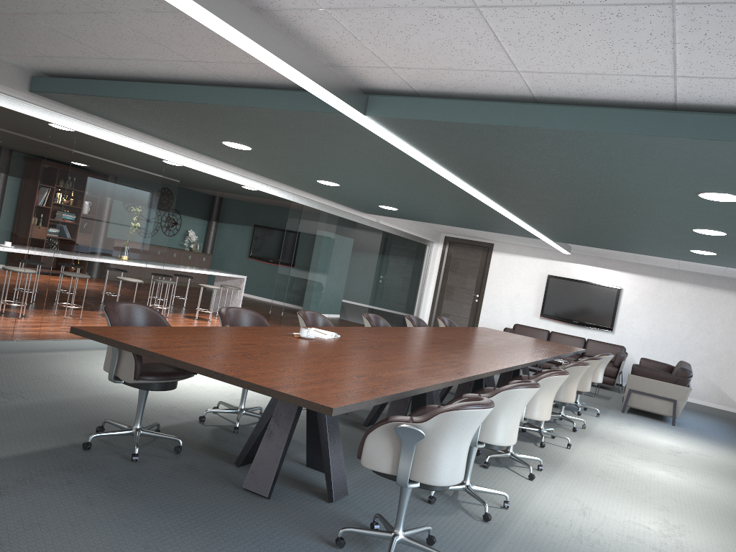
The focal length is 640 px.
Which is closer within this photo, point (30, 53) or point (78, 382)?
point (30, 53)

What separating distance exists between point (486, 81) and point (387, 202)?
15.3 ft

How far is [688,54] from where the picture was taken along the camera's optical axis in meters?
2.32

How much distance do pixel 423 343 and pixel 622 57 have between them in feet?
9.88

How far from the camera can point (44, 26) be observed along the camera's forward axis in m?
3.54

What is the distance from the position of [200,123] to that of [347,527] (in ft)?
10.4

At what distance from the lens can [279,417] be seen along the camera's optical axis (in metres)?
3.27

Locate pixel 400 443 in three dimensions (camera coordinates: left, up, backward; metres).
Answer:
(-0.13, -0.68, -2.60)

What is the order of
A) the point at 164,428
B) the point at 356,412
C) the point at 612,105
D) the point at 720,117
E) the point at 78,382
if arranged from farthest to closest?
1. the point at 356,412
2. the point at 78,382
3. the point at 164,428
4. the point at 612,105
5. the point at 720,117

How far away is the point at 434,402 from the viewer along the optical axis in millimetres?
4708

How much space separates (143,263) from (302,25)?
4.08 meters

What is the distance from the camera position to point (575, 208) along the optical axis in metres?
5.39

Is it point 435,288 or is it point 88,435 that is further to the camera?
point 435,288

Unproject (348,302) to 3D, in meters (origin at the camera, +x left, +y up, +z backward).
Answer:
(0.32, -0.42, -10.17)

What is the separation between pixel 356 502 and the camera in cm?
332

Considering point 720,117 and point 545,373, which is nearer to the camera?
point 720,117

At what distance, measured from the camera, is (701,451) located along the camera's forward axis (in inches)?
258

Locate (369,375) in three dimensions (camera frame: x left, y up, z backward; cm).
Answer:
(-1, -48, -306)

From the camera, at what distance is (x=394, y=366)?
139 inches

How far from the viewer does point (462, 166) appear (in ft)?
14.6

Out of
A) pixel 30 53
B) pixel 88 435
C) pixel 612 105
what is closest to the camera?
pixel 612 105

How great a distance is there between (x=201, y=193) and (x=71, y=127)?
33.0 feet

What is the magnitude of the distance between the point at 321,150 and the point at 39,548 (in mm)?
3364
